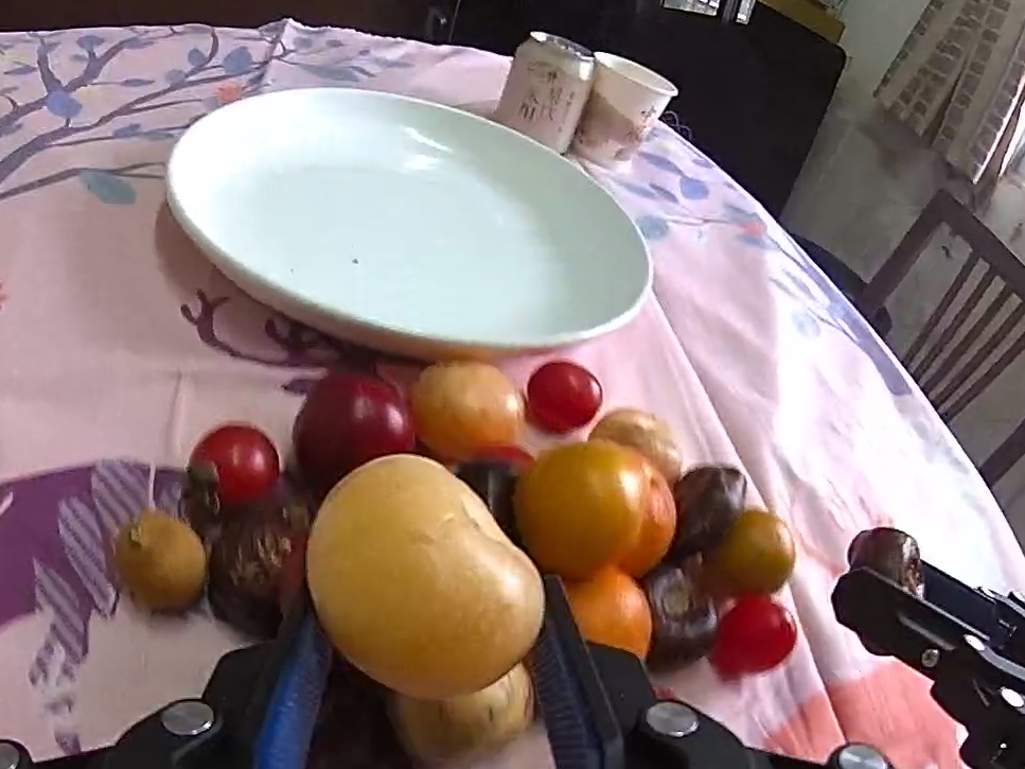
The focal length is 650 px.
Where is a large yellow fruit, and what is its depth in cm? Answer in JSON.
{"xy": [422, 574], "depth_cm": 9.6}
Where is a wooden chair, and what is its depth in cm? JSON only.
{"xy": [975, 334], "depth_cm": 68.5}
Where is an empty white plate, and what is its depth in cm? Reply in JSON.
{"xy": [411, 231], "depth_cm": 34.2}
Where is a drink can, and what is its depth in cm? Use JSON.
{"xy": [549, 85], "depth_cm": 43.5}
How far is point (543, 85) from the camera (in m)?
0.436
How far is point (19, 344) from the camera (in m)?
0.228
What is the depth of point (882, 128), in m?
1.183
